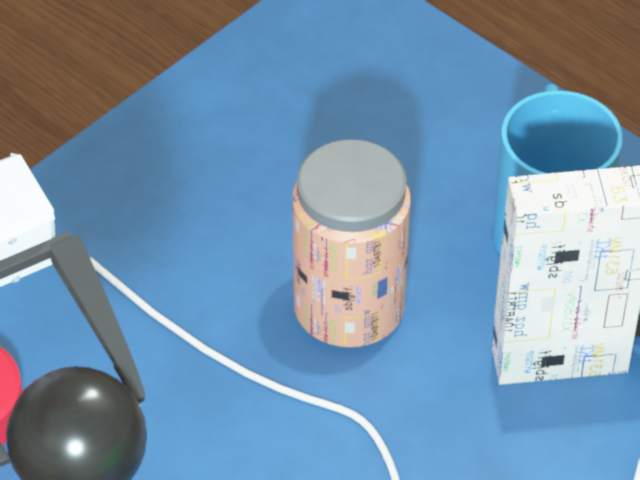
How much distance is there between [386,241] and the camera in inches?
58.21

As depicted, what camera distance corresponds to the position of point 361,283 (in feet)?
4.926

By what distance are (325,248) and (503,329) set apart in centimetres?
13.4

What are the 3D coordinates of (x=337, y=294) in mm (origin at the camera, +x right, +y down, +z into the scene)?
(12, 37, 1512)

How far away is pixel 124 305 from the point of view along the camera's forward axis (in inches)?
62.45

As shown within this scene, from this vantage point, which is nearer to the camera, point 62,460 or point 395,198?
point 62,460

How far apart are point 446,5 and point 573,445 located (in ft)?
4.143

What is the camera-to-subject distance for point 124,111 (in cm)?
170.8

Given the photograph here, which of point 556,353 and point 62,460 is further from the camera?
point 556,353

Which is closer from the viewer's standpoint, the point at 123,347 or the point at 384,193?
the point at 123,347

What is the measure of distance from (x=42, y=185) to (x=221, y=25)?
3.423ft

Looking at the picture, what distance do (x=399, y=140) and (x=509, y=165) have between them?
166mm

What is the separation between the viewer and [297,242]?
150.5 centimetres

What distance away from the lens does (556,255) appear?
143.8 cm

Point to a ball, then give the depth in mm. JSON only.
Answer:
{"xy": [76, 428], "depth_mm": 1022}

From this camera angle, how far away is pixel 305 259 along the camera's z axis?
1505mm

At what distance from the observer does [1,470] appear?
58.88 inches

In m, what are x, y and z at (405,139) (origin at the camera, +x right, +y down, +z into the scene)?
(0.065, -0.077, 1.690)
